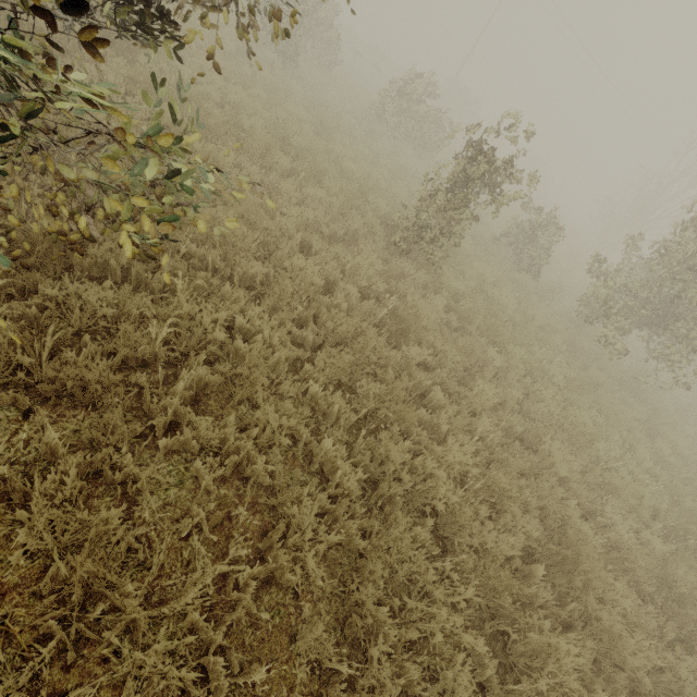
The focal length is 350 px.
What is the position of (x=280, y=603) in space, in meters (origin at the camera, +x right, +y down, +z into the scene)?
(-0.55, 2.05, 2.80)

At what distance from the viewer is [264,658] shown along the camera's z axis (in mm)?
2539

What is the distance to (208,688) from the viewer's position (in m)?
2.30

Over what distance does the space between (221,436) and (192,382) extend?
0.72m

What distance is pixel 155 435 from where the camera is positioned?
3.13m

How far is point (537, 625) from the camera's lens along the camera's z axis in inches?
130

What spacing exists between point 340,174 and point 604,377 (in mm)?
8712

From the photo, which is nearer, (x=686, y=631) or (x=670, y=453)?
(x=686, y=631)

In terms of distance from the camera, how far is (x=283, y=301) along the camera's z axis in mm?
4590

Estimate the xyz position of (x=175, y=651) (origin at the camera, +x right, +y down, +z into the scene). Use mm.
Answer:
(-1157, 2033, 2336)

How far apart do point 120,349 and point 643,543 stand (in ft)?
25.4

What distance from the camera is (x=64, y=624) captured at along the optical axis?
217cm

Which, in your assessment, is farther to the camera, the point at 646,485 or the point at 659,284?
the point at 659,284

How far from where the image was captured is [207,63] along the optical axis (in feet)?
29.2

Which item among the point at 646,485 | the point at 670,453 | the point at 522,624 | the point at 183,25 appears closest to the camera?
the point at 522,624

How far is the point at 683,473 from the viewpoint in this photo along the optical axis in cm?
754

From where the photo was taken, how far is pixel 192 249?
14.9 ft

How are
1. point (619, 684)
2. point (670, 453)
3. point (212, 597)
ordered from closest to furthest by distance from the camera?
point (212, 597) < point (619, 684) < point (670, 453)

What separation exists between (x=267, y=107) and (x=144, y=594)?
11.1 metres

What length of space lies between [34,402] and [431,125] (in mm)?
17650

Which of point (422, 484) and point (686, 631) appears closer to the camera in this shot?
point (422, 484)

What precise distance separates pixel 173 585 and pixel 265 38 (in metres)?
17.6

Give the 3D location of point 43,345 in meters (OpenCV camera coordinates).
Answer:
(-2.58, -0.02, 2.95)
